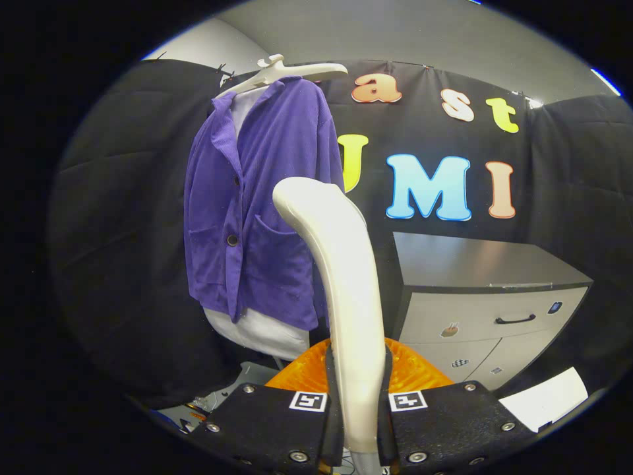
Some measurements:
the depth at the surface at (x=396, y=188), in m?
0.767 meters
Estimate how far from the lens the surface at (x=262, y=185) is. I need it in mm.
361 millimeters
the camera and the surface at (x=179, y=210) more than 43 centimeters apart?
yep
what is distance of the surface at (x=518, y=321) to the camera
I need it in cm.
24.3 centimeters
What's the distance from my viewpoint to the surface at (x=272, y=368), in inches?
45.4 inches
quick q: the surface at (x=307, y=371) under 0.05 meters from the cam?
nope
